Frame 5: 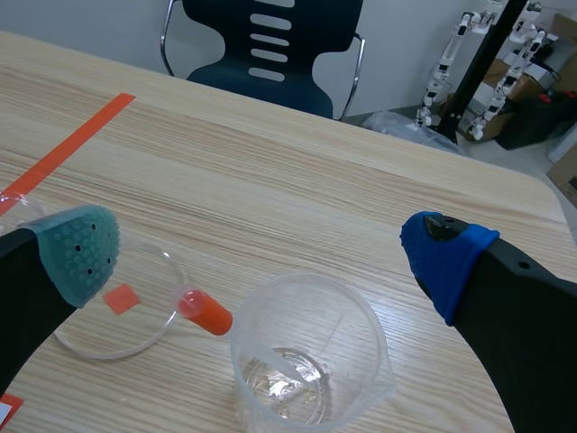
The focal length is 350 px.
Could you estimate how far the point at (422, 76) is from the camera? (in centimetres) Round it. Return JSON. {"result_cm": 161}
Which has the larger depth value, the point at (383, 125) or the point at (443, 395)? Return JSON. {"result": "point at (383, 125)"}
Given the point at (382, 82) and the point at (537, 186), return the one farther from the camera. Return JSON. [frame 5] {"result": "point at (382, 82)"}
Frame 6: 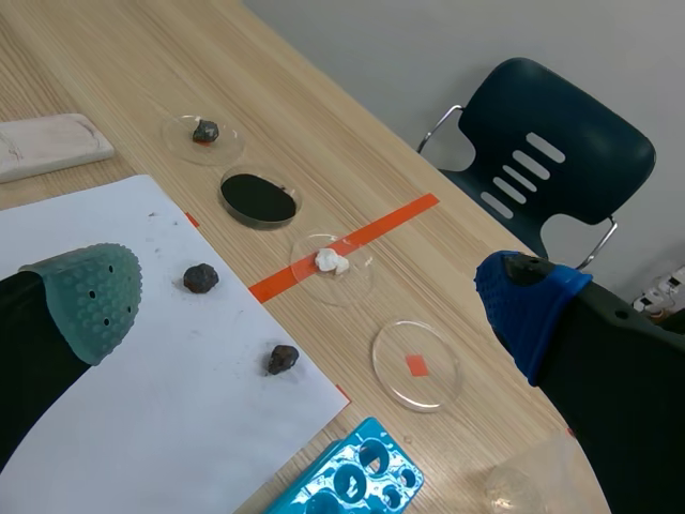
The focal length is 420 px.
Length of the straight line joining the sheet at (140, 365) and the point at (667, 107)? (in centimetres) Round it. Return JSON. {"result_cm": 146}
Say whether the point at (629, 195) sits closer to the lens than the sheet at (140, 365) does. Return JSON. {"result": false}
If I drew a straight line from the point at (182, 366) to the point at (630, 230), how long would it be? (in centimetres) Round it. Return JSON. {"result_cm": 166}
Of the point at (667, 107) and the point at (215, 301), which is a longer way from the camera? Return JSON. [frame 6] {"result": "point at (667, 107)"}
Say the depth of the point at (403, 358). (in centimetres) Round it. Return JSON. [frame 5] {"result_cm": 26}
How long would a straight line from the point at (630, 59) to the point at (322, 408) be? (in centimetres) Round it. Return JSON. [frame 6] {"result_cm": 125}
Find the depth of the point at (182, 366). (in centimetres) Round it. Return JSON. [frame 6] {"result_cm": 31}
